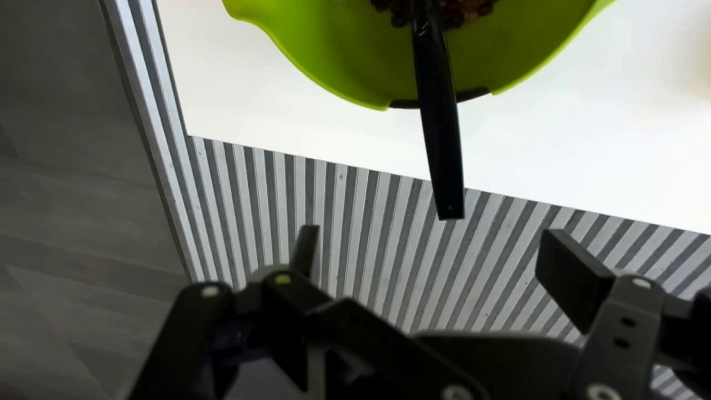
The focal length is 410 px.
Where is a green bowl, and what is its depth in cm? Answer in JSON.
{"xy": [336, 38], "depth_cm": 27.1}
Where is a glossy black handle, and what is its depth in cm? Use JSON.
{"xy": [433, 71], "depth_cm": 22.3}
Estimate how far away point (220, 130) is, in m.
0.399
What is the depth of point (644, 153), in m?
0.329
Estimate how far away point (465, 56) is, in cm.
25.7
